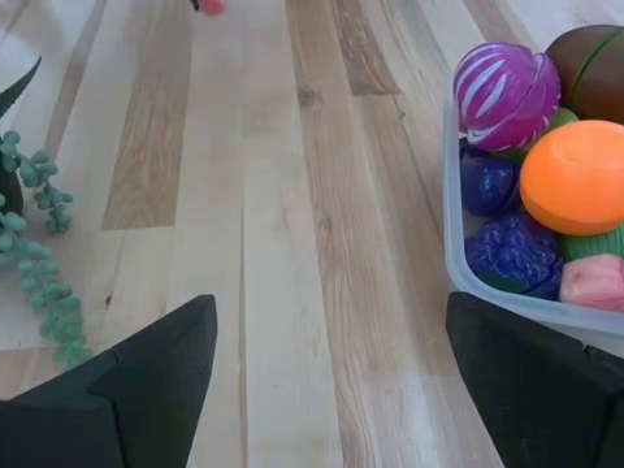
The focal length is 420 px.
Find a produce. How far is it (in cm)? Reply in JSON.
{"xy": [506, 82], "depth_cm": 20.8}
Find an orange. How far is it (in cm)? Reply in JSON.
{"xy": [590, 167], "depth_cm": 18.1}
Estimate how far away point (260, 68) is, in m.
0.357
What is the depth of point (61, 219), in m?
0.258
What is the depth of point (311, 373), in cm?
21.3
